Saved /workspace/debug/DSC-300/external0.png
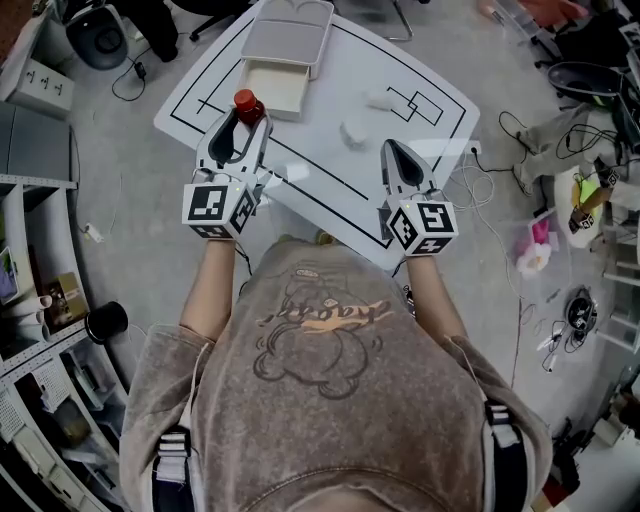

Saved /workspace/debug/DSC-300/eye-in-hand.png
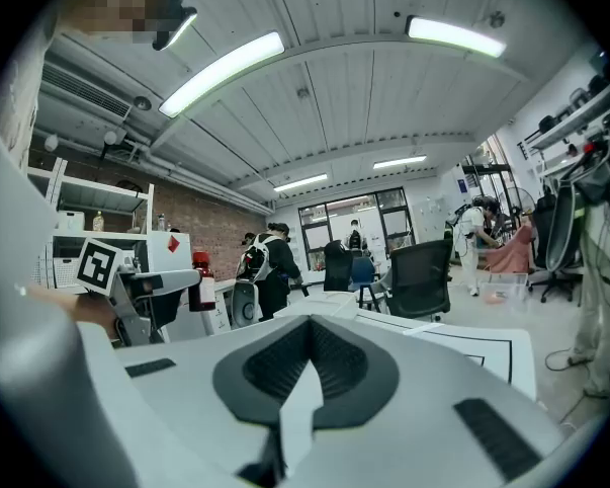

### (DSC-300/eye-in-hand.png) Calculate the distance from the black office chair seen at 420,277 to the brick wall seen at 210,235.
About 10.7 feet apart.

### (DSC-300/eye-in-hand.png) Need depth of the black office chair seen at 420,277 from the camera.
About 3.2 feet.

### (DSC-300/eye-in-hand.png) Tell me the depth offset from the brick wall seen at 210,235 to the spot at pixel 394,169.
Roughly 2.7 feet.

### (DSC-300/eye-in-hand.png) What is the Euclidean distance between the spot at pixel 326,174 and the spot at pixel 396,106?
Around 5.5 feet, point to point.

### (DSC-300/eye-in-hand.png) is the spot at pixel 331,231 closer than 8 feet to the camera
No

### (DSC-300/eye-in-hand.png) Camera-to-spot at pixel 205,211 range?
Approximately 8.7 feet.

